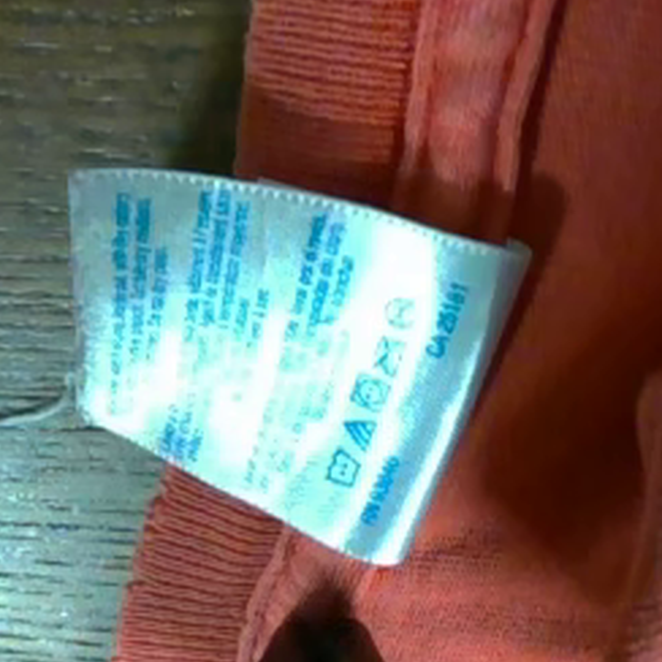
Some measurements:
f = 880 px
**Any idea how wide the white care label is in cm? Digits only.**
3.7

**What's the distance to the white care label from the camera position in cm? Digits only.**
7.9

